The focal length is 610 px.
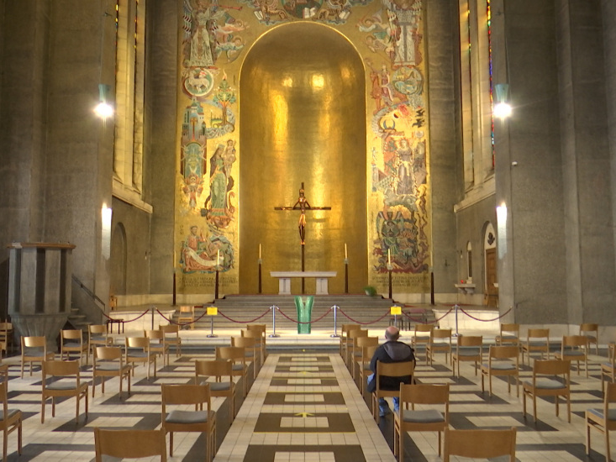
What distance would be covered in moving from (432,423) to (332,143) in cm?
2244

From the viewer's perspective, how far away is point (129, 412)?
7.38 m

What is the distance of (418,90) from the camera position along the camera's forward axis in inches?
965

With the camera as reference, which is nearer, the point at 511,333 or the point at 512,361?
the point at 512,361

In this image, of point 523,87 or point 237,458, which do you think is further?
point 523,87

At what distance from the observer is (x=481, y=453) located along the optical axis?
382cm

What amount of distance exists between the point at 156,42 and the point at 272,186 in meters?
7.67

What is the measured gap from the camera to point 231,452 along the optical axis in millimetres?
5783

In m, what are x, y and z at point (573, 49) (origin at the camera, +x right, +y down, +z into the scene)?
(6.67, -4.55, 15.37)

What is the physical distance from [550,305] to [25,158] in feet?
45.3

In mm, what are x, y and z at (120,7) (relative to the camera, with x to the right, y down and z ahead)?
(-6594, -7850, 21297)

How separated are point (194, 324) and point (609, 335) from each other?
36.4 ft

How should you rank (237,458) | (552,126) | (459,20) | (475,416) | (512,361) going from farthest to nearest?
(459,20), (552,126), (512,361), (475,416), (237,458)

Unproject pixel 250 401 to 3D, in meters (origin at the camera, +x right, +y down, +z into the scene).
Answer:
(-0.78, 2.30, 8.20)

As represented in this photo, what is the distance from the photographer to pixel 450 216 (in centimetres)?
2413

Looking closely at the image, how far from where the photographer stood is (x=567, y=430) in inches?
261

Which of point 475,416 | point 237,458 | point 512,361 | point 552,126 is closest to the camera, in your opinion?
point 237,458

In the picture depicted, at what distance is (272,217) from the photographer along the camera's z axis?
2687 centimetres

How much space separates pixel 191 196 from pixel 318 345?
11.9 metres

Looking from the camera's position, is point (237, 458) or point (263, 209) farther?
point (263, 209)

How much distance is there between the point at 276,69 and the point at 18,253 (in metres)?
16.7

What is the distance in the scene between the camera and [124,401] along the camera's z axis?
8090 millimetres

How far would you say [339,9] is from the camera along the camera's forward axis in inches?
973
